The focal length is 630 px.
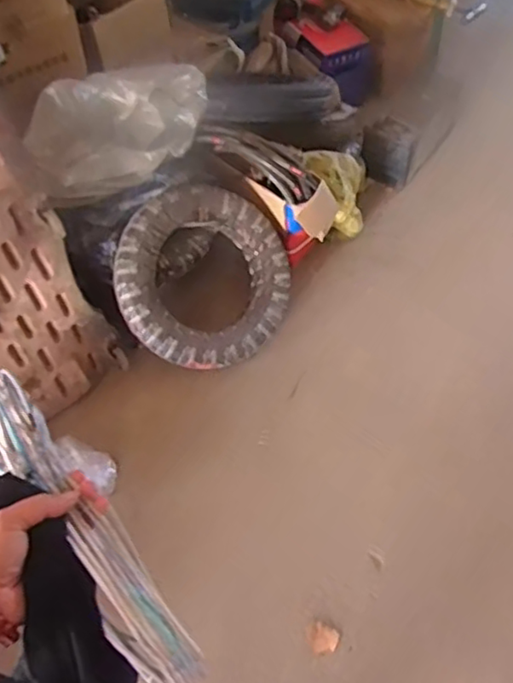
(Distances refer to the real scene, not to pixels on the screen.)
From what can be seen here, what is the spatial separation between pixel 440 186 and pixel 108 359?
1.258 m

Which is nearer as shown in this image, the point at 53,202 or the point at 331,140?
the point at 53,202

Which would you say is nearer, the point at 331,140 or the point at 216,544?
the point at 216,544

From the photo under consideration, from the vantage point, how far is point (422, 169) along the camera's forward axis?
219.6 centimetres

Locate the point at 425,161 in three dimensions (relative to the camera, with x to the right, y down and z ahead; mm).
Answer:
(593, -632, 2205)

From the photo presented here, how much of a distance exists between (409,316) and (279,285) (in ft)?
1.319

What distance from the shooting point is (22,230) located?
4.794ft

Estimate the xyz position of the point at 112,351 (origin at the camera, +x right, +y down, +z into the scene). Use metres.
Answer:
(-0.394, 0.027, 1.724)

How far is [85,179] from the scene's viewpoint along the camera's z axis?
1.641 metres

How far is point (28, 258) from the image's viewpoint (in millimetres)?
1461

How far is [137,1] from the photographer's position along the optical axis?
194.1 cm

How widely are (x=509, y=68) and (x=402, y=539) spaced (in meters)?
1.914

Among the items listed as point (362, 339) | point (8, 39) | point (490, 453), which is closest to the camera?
point (8, 39)

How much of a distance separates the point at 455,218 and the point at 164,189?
986 mm

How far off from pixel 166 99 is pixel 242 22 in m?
0.935

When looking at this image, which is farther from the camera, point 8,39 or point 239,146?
point 239,146

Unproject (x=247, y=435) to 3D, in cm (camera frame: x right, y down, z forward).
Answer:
(-2.4, 24.7, 166.3)

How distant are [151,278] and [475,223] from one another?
111.6 centimetres

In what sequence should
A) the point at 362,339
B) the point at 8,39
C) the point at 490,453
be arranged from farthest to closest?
the point at 362,339 → the point at 490,453 → the point at 8,39

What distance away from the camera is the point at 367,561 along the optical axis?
1443 mm

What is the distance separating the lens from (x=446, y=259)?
1.985 m

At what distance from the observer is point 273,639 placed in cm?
133.4

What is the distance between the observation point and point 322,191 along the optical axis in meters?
1.735
